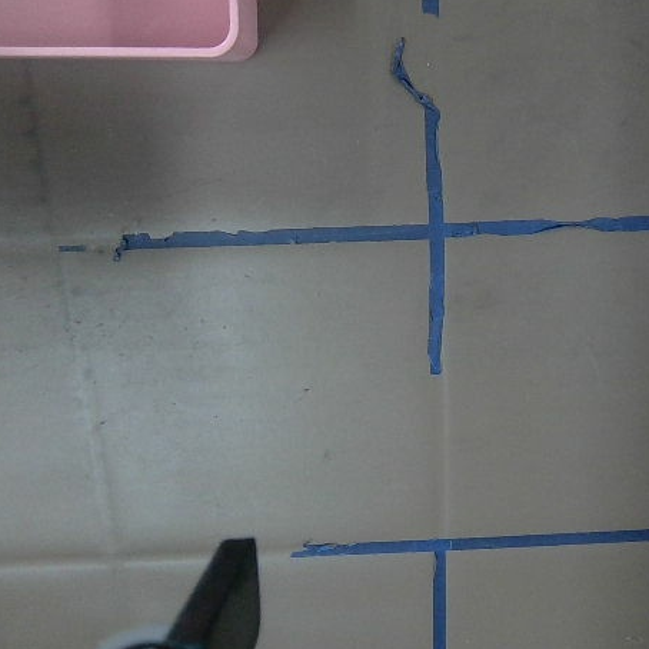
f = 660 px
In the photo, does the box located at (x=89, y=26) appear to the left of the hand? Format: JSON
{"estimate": true}
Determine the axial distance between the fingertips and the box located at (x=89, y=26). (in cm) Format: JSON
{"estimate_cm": 26.5}
